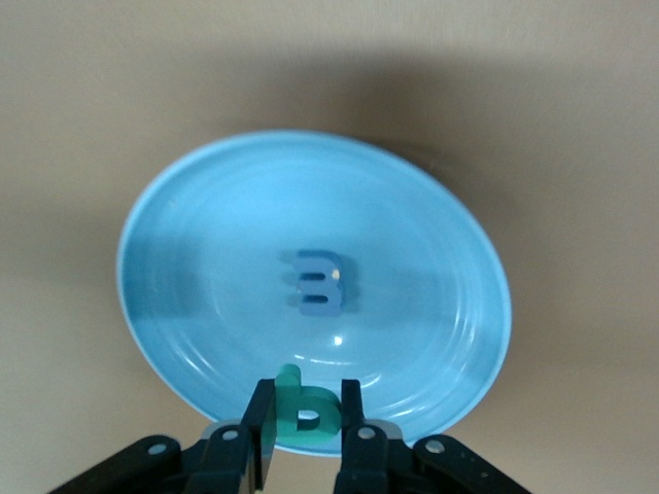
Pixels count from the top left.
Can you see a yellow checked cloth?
no
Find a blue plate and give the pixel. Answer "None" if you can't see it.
column 207, row 268
